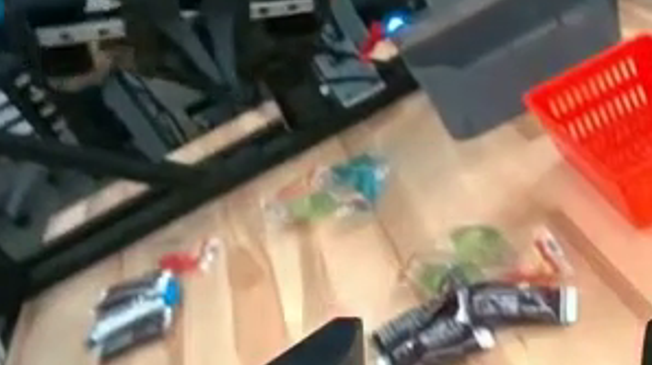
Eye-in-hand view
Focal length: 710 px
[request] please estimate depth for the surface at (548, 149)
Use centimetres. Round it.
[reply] 56 cm
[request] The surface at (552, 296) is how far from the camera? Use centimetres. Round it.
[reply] 42 cm
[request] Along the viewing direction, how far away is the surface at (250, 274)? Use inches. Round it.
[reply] 25 in
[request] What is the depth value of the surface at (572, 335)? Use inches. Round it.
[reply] 16 in
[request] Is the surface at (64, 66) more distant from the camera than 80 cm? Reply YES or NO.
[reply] NO
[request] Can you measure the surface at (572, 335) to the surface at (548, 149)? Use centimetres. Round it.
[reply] 21 cm
